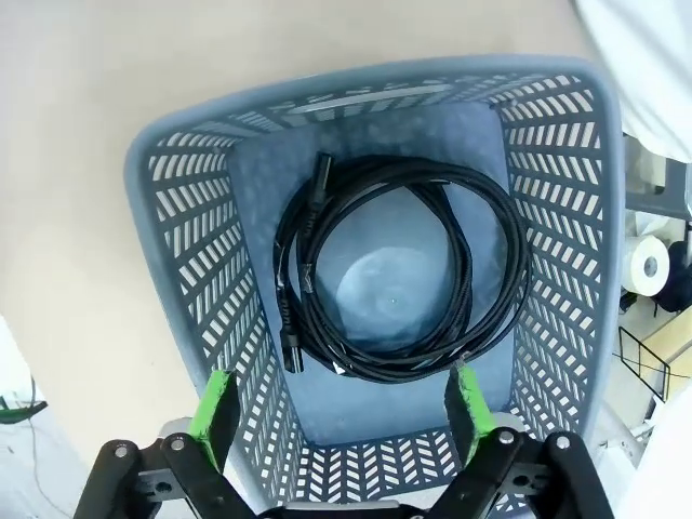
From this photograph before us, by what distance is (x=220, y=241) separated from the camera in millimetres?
229

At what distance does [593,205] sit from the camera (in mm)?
175

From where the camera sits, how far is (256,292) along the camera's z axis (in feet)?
0.946

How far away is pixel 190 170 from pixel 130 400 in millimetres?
267

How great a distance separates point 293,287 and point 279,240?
39 millimetres

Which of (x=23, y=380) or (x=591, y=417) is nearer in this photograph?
(x=591, y=417)

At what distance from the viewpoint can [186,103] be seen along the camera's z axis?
25.0 cm

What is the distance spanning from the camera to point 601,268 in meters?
0.176

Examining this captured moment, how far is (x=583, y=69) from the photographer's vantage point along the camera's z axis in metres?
0.134

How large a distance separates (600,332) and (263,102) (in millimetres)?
205

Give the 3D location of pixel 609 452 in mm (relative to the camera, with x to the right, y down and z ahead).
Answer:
(622, 436, 701)

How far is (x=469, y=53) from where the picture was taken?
244 millimetres

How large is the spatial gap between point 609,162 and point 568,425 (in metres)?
0.182

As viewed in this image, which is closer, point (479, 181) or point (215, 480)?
point (215, 480)

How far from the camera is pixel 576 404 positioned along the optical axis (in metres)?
0.217

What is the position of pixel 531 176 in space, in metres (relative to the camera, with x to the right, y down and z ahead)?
(0.124, -0.061, 0.237)

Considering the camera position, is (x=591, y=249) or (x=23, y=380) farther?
(x=23, y=380)

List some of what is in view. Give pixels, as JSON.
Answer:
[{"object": "coiled black cable", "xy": [400, 271]}]
